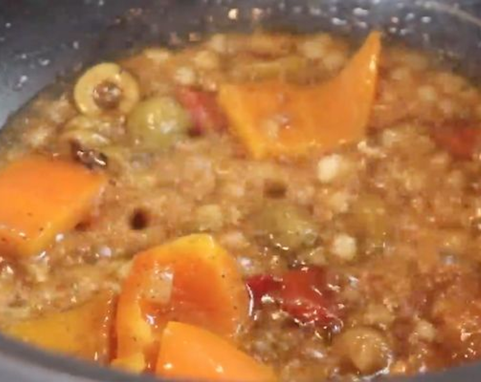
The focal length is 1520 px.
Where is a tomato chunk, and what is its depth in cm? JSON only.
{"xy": [299, 295], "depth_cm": 36.3}
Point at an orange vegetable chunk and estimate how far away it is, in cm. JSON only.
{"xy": [304, 108], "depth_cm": 40.5}
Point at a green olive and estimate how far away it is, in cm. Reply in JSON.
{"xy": [157, 123], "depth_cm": 40.2}
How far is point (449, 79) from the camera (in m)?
0.42
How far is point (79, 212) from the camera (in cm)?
38.1
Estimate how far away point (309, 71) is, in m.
0.42
